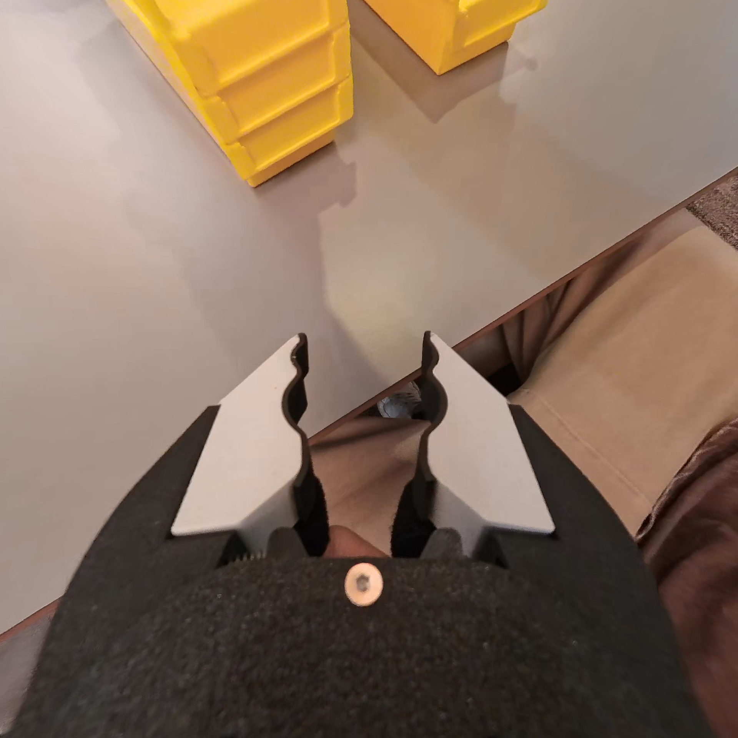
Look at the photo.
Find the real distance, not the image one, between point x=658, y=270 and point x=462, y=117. 0.208 m
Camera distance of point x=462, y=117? 0.259 m
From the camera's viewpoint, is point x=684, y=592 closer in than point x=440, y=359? no
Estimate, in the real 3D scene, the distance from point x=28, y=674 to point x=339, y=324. 0.332 m
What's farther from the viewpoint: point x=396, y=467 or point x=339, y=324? point x=396, y=467
